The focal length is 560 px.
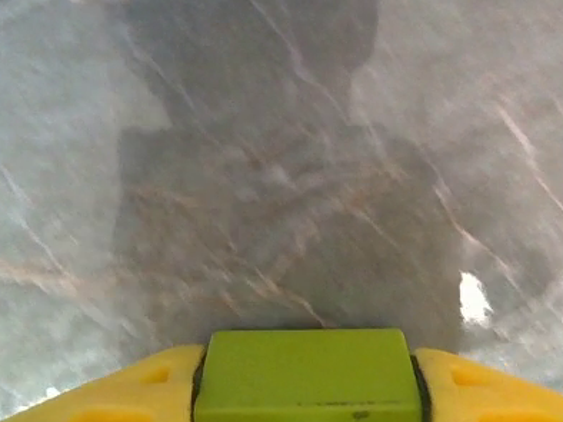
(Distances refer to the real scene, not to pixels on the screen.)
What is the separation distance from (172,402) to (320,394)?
0.02 meters

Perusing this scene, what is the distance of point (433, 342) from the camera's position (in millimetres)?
99

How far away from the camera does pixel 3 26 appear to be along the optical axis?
79 mm

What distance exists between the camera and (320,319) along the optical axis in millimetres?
97

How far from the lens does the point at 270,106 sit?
0.08m

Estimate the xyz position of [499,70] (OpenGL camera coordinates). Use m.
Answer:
(0.033, 0.021, -0.082)

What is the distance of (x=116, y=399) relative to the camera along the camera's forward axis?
0.248ft

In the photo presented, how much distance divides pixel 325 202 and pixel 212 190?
1.8 centimetres

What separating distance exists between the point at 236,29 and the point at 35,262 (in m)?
0.05

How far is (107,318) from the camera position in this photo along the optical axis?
9.7cm

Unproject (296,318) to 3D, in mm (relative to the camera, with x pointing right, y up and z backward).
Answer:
(3, -18, -97)

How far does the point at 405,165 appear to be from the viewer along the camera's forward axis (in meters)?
0.09

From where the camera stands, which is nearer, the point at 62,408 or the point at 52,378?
the point at 62,408

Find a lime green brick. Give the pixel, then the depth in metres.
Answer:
(307, 401), 0.078 metres

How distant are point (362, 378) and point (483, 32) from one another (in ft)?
0.18

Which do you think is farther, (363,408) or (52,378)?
(52,378)

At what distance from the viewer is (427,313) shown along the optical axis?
0.10m
